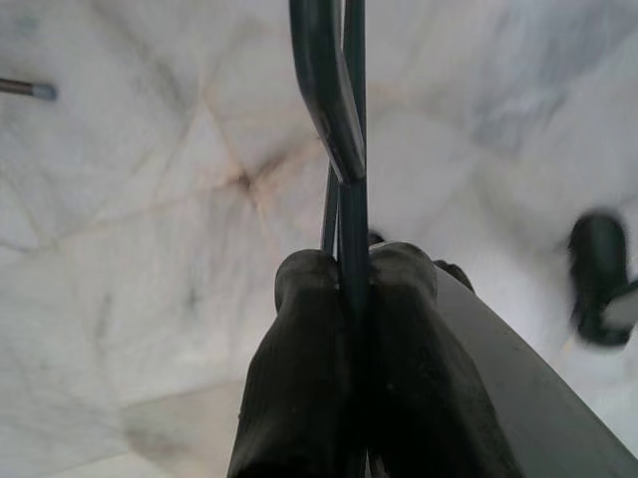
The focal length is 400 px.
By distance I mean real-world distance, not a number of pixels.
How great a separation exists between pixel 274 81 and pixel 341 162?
1.808 ft

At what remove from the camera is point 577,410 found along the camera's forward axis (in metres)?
0.114

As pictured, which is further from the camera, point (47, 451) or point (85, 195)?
point (47, 451)

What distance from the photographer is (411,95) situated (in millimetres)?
556

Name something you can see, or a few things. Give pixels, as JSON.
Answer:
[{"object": "dark hanger", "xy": [339, 148]}]

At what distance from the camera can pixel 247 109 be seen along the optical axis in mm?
580

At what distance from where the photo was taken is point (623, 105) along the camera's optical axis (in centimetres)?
53.9

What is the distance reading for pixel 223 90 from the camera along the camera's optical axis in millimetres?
579

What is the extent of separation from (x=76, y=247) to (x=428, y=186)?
56.2cm

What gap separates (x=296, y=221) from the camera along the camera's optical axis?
603mm

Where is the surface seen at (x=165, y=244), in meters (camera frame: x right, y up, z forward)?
(-0.248, 0.000, 0.632)

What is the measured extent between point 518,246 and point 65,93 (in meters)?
0.710

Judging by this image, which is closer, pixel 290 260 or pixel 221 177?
pixel 290 260

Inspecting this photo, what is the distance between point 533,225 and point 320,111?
589mm

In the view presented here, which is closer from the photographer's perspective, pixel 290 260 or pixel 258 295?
pixel 290 260

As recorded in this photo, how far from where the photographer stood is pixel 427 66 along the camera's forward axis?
54.8 centimetres

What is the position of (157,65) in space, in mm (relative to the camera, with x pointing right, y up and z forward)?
(-244, 262, 581)

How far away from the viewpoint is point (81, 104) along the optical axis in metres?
0.601
